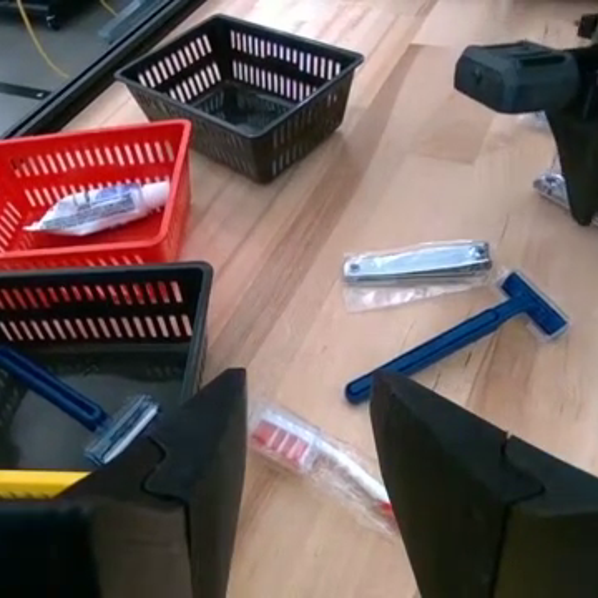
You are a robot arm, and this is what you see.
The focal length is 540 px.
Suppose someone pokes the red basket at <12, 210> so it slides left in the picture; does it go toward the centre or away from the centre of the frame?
Away from the centre
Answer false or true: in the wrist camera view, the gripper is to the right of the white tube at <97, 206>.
True
